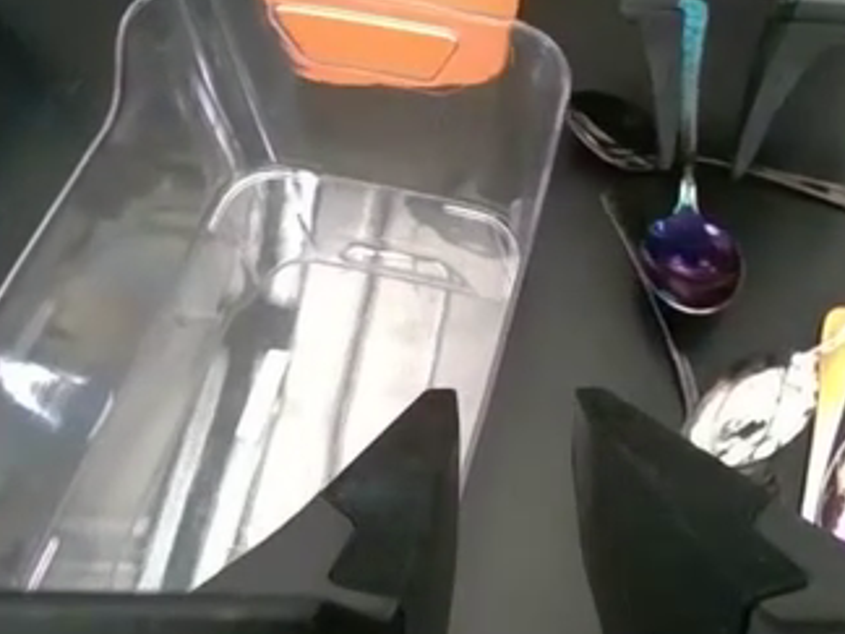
- From the camera, how far is the long pale handle @ 838,361?
- 34.4 centimeters
- How far must I translate sideways so my jaws align with the iridescent spoon @ 689,249?
- Right 9.5 centimeters
- How much more forward travel do the fingers need to be level with the iridescent spoon @ 689,249?
- 23.6 centimeters
- Say whether the arm needs to shift left or right to align with the long pale handle @ 838,361.
- Right
